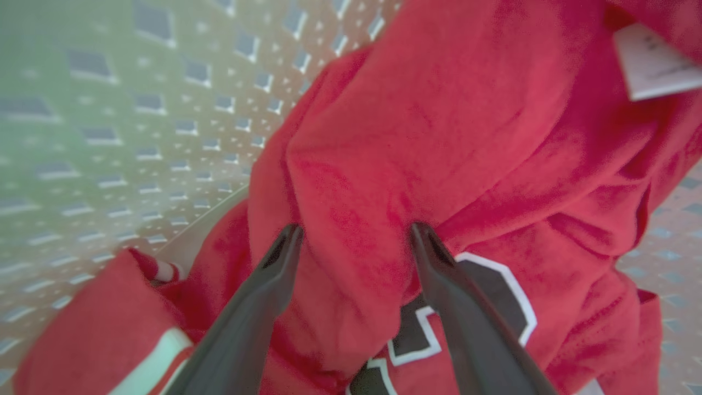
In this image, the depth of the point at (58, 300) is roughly 0.100 m.
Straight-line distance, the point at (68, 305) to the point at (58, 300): 0.004 m.
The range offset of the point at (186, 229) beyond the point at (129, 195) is 0.050 m.
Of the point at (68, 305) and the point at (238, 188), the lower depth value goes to the point at (68, 305).
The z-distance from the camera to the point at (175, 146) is 0.089 m.
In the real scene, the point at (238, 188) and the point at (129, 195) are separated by 0.057 m, point to point.
